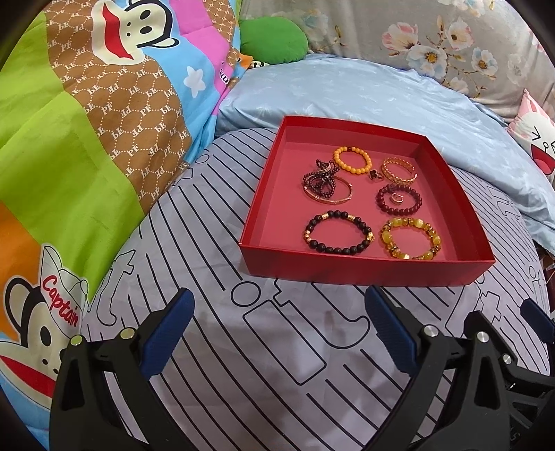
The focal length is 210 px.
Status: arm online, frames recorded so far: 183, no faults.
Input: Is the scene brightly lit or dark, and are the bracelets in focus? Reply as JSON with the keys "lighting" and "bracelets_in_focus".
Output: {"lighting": "bright", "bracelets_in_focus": true}
Input: Quick sanity check: point [156, 92] more than 0.44 m out from the camera? Answer yes or no.
Output: No.
Input: If I drew a straight line from the striped sheet @ [277, 347] to the red tray @ [364, 269], how long would it be?
Output: 0.091 m.
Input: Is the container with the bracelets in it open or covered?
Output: It is open at the top, with nothing covering it.
Input: Farther one, the striped sheet @ [277, 347] or point [271, 153]?
Output: Point [271, 153].
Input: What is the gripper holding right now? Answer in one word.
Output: Nothing
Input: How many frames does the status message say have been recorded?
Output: 183 frames
Input: i need the depth for the red tray @ [364, 269]
Output: 0.149 m.
